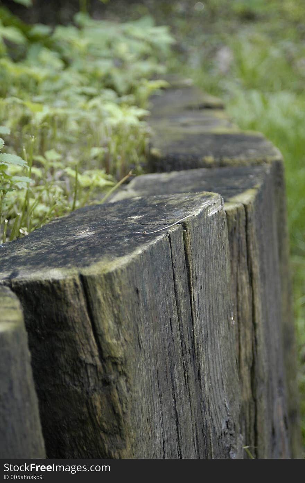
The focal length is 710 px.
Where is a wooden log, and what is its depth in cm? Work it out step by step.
Location: (253, 293)
Edges: (226, 168), (286, 455)
Apparent span = √((286 - 226)² + (455 - 168)²) = 293 px
Real span ≈ 38.5 cm
Depth = focal length · real span / apparent span = 710 · 38.5 / 293 = 93.3 cm
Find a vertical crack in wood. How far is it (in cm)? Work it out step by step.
Location: (254, 327)
Edges: (244, 204), (256, 455)
Apparent span = √((256 - 244)² + (455 - 204)²) = 251 px
Real span ≈ 31.6 cm
Depth = focal length · real span / apparent span = 710 · 31.6 / 251 = 89.4 cm
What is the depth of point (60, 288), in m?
0.62
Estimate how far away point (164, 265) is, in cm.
68.2
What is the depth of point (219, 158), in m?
1.01
